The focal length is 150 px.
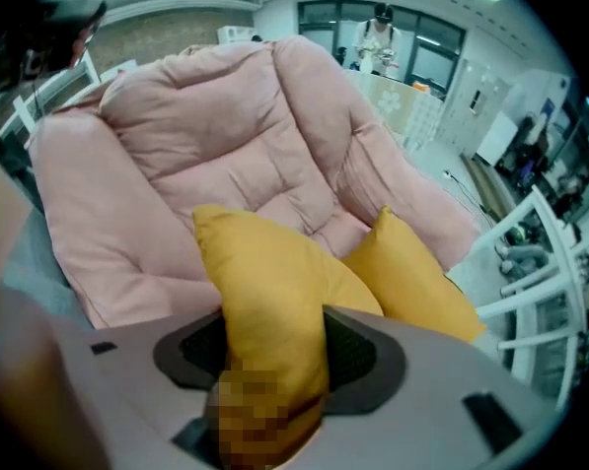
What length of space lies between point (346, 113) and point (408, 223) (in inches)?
11.33

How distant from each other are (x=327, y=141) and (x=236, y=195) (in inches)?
10.06

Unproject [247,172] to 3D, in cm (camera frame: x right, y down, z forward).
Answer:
(-9.7, -13.0, 28.7)

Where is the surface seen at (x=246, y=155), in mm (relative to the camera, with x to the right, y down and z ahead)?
(-100, -170, 281)

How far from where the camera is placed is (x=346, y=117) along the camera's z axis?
0.29 meters

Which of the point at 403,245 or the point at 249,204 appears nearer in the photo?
the point at 403,245

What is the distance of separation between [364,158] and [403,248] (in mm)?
222

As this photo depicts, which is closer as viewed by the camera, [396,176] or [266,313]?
[266,313]

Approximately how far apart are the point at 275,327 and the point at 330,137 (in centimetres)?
39.6

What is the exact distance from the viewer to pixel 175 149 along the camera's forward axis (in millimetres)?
179

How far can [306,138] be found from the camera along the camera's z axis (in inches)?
13.31

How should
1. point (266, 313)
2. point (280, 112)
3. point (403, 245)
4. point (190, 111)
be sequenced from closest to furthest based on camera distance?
point (266, 313) < point (190, 111) < point (403, 245) < point (280, 112)

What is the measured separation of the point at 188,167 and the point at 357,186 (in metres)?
0.37

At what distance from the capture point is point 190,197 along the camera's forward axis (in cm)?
22.5

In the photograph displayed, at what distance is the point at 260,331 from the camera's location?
68 mm

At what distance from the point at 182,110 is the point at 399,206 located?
0.46m

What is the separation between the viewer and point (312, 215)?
1.275 ft

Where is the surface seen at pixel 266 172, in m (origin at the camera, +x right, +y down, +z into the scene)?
(-0.060, -0.138, 0.311)

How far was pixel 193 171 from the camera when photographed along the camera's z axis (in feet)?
0.73

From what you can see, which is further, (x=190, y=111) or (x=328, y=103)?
(x=328, y=103)

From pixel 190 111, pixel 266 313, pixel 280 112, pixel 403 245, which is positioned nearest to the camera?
pixel 266 313

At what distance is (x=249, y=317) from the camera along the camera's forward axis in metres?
0.07

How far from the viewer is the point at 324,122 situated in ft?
1.00
